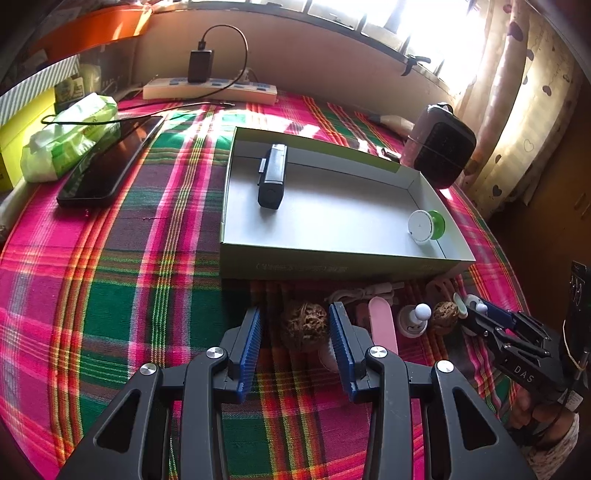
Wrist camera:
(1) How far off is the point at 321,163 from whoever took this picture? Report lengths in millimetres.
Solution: Roughly 239 millimetres.
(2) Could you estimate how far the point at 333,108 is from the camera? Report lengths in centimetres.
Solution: 45.4 centimetres, roughly.
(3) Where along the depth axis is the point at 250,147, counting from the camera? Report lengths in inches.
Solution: Close to 8.3 inches.
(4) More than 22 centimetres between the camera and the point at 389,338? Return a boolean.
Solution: False
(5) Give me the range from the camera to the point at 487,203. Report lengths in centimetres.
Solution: 68.9 centimetres.
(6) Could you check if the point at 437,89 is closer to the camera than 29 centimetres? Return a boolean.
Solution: False
